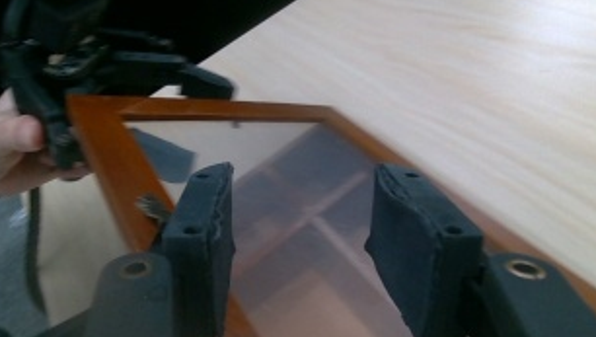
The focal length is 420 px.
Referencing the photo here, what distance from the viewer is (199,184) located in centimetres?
8.6

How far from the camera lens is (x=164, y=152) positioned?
8.26 inches

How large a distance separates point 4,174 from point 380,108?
1.046 feet

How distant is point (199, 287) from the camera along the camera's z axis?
68 millimetres

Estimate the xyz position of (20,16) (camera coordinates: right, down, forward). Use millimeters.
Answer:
(-159, -87, 230)

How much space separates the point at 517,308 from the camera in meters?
0.06

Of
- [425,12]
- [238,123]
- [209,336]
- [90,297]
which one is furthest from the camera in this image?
[425,12]

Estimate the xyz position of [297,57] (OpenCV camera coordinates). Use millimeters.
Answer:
(-2, -131, 502)

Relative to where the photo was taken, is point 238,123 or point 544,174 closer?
point 238,123

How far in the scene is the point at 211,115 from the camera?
0.895 feet

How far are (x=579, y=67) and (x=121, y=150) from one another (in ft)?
1.25

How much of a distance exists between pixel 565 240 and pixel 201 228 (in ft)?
0.96

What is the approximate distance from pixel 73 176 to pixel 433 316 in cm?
29.7

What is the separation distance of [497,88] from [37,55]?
36.2 centimetres

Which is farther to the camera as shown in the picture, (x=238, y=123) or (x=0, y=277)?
(x=0, y=277)

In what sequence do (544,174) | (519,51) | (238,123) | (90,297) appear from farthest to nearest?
1. (519,51)
2. (90,297)
3. (544,174)
4. (238,123)

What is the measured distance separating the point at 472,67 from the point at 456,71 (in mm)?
14

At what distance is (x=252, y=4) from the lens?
98.1 centimetres

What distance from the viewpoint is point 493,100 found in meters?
0.38

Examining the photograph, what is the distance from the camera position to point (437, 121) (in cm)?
38.1

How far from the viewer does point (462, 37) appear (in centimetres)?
44.4

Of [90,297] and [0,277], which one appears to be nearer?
[90,297]

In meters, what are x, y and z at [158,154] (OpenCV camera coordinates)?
(-0.069, -0.007, 0.205)
